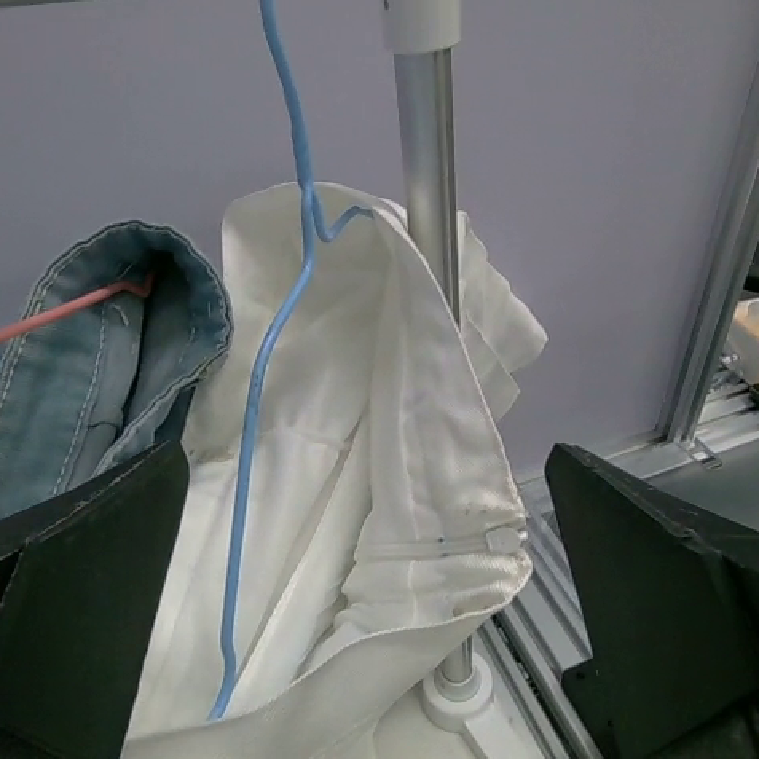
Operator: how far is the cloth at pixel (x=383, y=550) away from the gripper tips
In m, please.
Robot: 0.093 m
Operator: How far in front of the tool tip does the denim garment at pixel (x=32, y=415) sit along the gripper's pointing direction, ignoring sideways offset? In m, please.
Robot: 0.068 m
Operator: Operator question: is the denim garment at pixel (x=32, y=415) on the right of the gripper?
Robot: no
